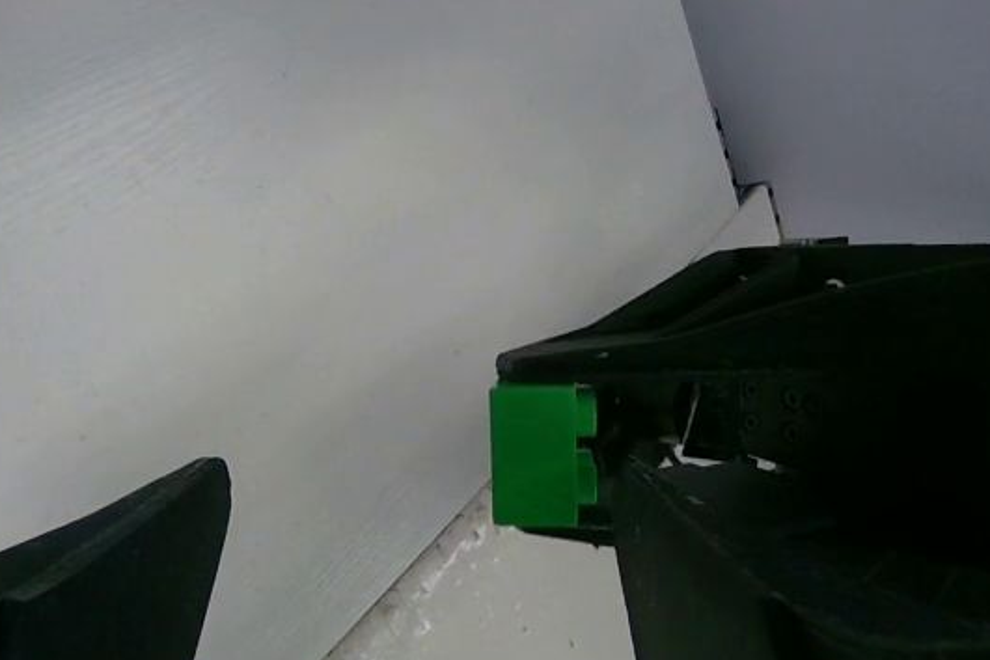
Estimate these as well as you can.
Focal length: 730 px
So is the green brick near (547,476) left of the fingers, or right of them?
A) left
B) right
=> B)
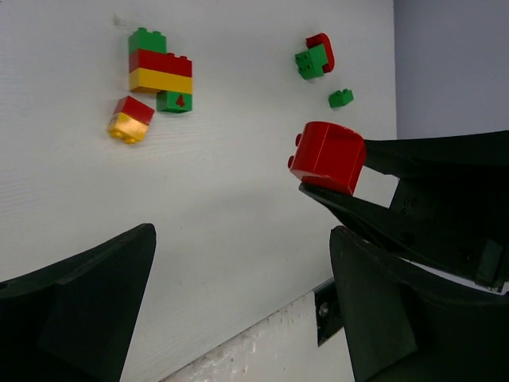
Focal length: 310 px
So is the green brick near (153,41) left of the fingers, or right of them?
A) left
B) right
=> A)
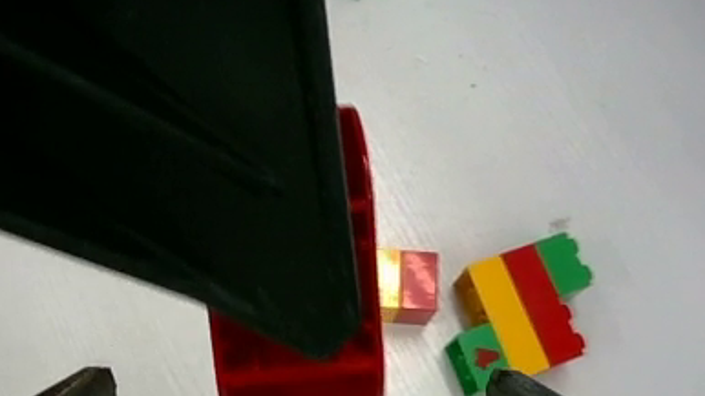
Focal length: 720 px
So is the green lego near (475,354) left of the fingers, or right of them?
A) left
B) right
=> B)
